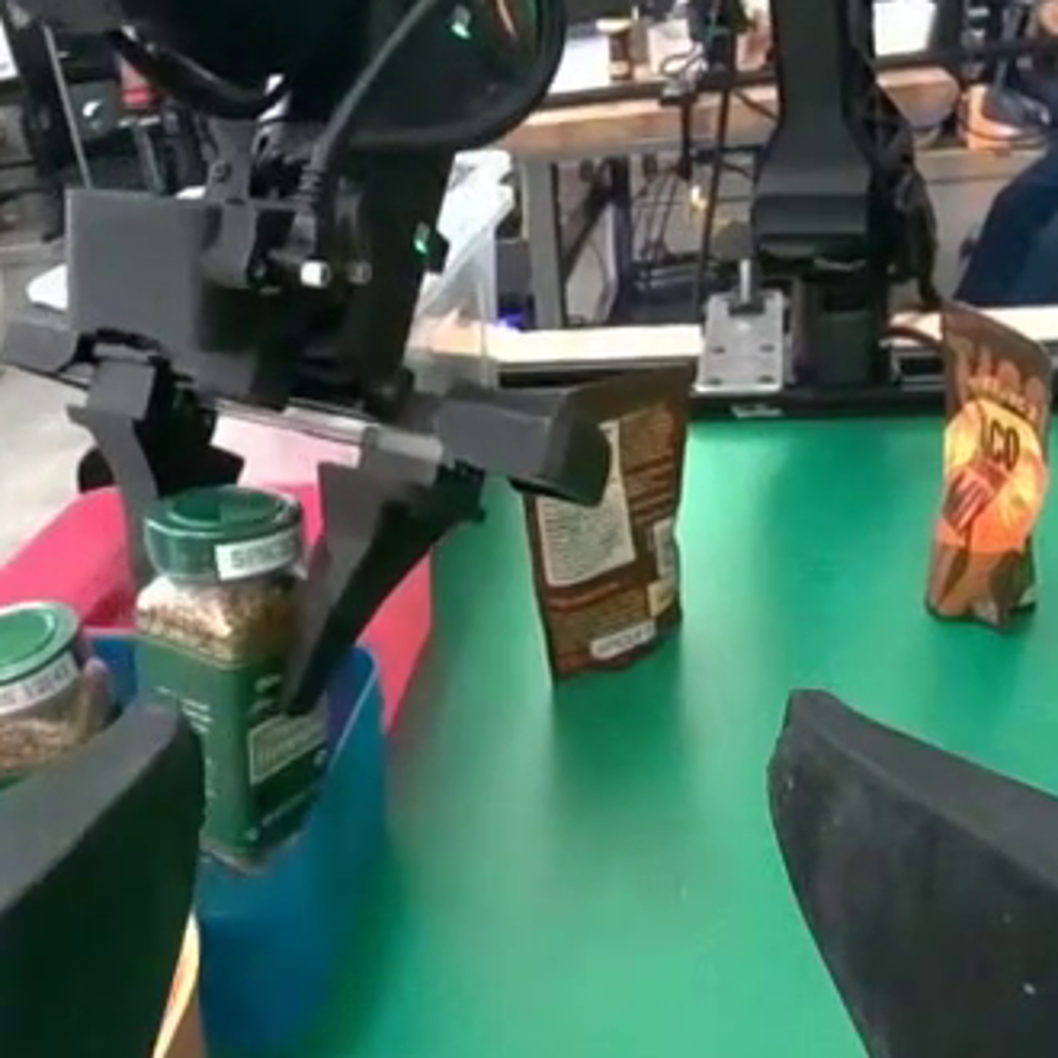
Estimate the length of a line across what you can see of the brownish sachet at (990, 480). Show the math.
Real span ≈ 12.1 cm
Opposite edges: (982, 619), (1000, 321)
Span in pixels = √((1000 - 982)² + (619 - 321)²) = 299 px
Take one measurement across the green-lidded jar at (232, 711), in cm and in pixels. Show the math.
Real span ≈ 10.9 cm
Opposite edges: (207, 488), (250, 861)
Span in pixels = √((250 - 207)² + (861 - 488)²) = 375 px
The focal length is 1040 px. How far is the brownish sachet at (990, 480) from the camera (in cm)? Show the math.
Depth = focal length × real span / span in pixels = 1040 × 12.1 / 299 = 42.1 cm
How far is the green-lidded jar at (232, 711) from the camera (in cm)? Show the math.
Depth = focal length × real span / span in pixels = 1040 × 10.9 / 375 = 30.2 cm
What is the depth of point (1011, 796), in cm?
7.8
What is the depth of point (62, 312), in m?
0.307
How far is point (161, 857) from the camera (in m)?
0.089
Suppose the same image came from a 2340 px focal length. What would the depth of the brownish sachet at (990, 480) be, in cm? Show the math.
Depth = focal length × real span / span in pixels = 2340 × 12.1 / 299 = 94.7 cm
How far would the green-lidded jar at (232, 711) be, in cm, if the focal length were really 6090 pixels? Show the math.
Depth = focal length × real span / span in pixels = 6090 × 10.9 / 375 = 177.0 cm
